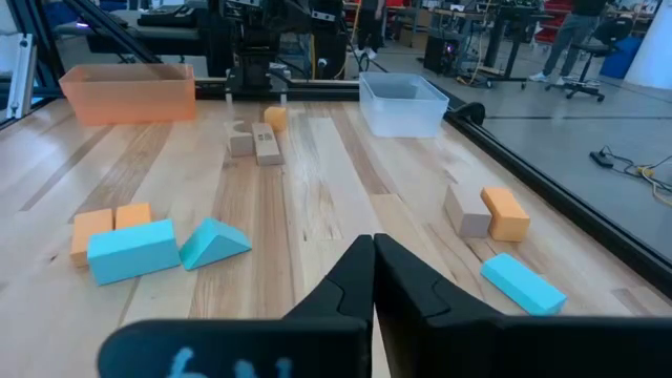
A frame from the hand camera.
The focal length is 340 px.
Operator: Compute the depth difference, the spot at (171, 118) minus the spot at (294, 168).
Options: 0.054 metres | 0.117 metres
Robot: 0.117 metres
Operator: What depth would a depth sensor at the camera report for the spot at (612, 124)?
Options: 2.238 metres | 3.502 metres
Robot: 3.502 metres
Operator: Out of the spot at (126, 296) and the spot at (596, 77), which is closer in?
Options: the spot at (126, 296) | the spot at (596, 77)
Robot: the spot at (126, 296)
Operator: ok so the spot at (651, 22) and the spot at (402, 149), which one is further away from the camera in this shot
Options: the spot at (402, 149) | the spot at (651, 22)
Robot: the spot at (651, 22)
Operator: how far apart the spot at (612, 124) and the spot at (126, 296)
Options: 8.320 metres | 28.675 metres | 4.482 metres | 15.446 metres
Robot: 4.482 metres
